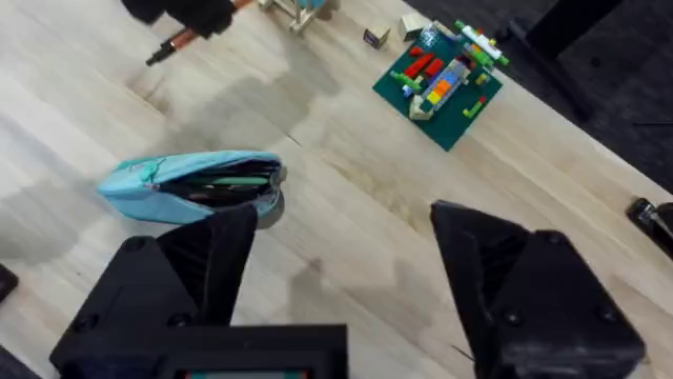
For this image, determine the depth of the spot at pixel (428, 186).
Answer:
59.9 centimeters
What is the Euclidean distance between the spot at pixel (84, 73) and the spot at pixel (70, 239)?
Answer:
25.0 centimeters
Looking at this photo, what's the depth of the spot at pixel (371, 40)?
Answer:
62.8 centimeters
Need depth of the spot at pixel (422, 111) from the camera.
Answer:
57.9 centimeters
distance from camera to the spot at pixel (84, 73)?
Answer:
58.1 centimeters
